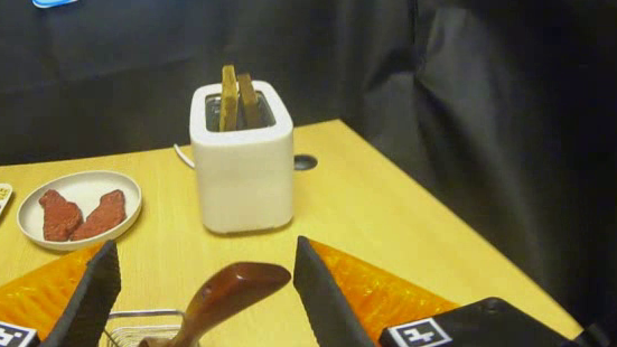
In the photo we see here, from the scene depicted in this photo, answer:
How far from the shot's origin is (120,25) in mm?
570

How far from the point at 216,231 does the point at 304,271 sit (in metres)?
0.330

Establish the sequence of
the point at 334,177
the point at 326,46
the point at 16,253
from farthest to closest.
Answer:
the point at 326,46
the point at 334,177
the point at 16,253

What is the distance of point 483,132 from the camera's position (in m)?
0.700

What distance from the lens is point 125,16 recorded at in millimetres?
566

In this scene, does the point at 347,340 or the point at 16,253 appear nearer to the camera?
the point at 347,340

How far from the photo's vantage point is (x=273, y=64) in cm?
73.2

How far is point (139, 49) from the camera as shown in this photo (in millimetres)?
611

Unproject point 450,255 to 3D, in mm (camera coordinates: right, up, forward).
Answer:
(175, -118, 403)

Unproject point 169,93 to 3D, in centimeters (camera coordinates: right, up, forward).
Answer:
(-28.2, 18.2, 68.0)

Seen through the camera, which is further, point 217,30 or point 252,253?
point 217,30

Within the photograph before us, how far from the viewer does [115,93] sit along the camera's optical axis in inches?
25.01

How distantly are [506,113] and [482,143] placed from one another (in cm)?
9.0

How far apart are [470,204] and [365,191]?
362 mm

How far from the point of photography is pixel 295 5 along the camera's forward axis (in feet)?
2.253

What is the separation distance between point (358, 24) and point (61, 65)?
656 mm

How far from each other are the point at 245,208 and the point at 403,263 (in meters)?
0.203

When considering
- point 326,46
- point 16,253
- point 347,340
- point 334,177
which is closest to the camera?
point 347,340

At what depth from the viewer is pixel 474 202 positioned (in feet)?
2.426

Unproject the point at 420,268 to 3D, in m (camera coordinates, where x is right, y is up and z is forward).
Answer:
(0.133, -0.127, 0.392)

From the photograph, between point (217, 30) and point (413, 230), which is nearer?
point (413, 230)

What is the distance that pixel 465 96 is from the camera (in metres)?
0.720

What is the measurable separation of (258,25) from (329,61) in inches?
7.53
